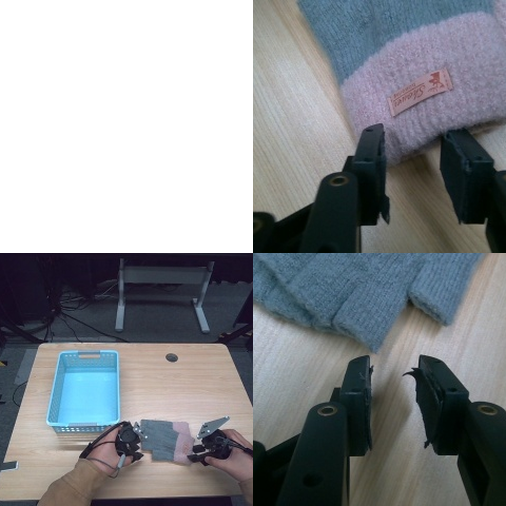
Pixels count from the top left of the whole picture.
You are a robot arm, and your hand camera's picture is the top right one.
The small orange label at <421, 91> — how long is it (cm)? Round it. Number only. 3
